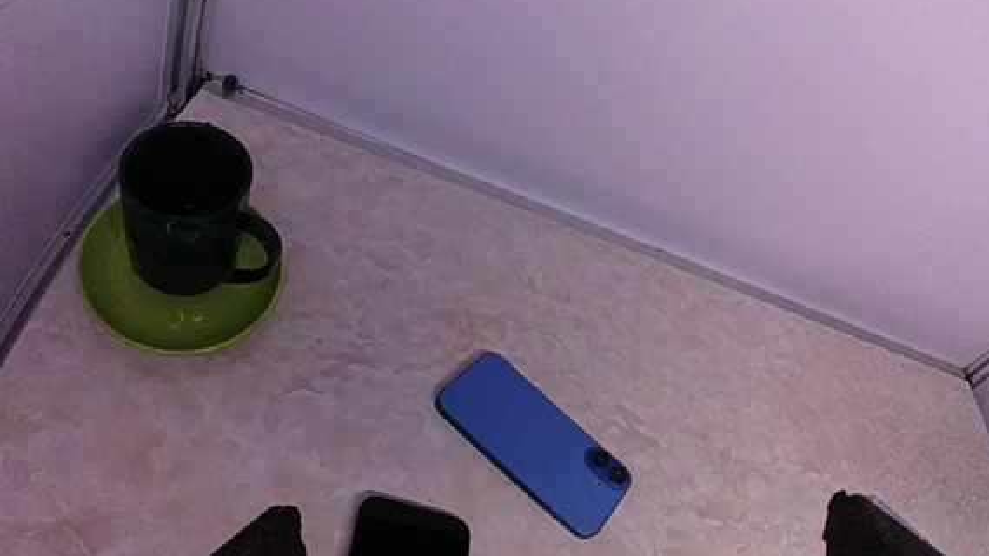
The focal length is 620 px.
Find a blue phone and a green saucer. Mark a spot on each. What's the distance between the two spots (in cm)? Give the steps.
Blue phone: at (524, 433), depth ≈ 41.8 cm
Green saucer: at (160, 324), depth ≈ 34.1 cm
Difference across the image ≈ 24.9 cm
Depth difference = 41.8 − 34.1 = 7.7 cm
Straight-line distance = √(difference across the image² + depth difference²) = √(24.9² + 7.7²) = 26.1 cm
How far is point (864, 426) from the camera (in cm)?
61.3
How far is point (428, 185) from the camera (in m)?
0.56
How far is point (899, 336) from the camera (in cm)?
79.1
